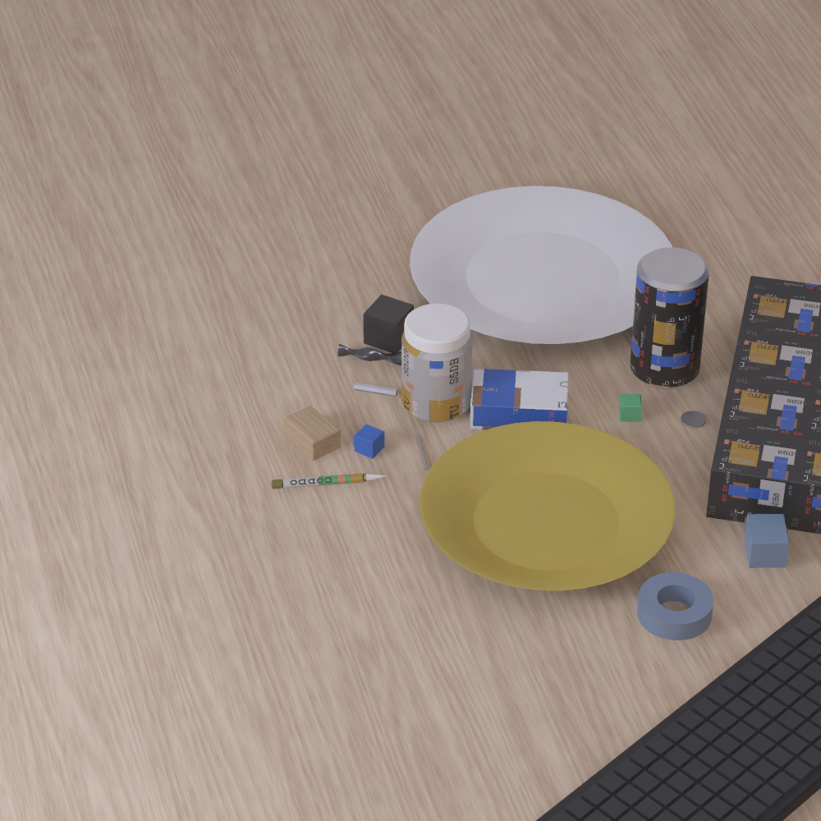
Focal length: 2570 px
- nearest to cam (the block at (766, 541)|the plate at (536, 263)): The block
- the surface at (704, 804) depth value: 1.99 metres
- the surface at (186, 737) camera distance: 2.06 metres
